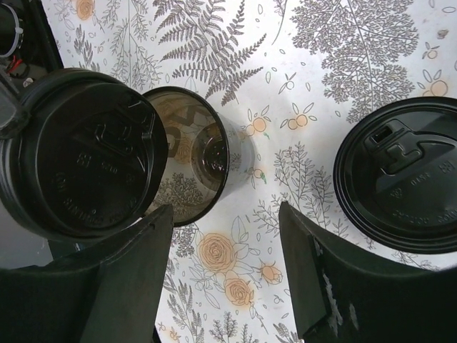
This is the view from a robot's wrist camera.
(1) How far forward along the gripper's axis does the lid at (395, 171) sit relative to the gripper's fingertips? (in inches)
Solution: About 1.3 in.
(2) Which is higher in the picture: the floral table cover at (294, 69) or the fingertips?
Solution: The floral table cover at (294, 69).
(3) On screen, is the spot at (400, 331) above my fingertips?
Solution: No.
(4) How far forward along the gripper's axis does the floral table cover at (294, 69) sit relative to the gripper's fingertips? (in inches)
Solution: About 5.4 in.
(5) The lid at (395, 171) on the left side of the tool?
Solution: No.
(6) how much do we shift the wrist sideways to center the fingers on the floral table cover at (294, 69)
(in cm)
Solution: 5.6 cm to the right.
